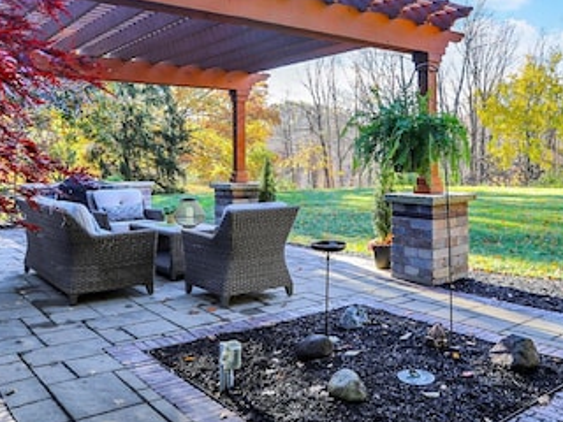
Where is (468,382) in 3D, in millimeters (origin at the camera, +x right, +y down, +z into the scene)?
(1061, 957, 2993)

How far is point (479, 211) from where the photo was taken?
32.2 ft

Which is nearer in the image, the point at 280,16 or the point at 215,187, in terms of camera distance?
the point at 280,16

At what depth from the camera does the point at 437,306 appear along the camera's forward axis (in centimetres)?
448

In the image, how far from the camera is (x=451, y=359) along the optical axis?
10.9 feet

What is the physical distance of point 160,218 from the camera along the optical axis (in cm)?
734

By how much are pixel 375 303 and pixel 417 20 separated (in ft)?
9.46

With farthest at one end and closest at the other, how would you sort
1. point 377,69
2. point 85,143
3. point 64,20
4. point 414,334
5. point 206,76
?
point 377,69, point 85,143, point 206,76, point 64,20, point 414,334

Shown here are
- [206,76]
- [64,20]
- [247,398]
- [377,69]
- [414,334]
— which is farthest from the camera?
[377,69]

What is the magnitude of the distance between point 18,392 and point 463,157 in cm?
398

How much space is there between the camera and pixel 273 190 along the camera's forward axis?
9545 mm

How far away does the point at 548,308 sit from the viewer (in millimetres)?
4271

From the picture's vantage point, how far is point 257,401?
2.95m

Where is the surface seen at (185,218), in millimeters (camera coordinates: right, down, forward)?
(-1019, 61, 6133)

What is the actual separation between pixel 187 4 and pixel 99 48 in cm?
362

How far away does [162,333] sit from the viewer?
4.12 meters

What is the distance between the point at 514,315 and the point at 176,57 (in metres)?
5.87

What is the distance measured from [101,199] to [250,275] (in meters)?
3.17

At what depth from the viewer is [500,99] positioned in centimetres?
1461

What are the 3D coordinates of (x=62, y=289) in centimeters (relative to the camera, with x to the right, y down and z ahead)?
(-183, 64, 499)

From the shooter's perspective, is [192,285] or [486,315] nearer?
[486,315]

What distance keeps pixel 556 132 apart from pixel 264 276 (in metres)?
13.5

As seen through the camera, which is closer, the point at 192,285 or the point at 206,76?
the point at 192,285
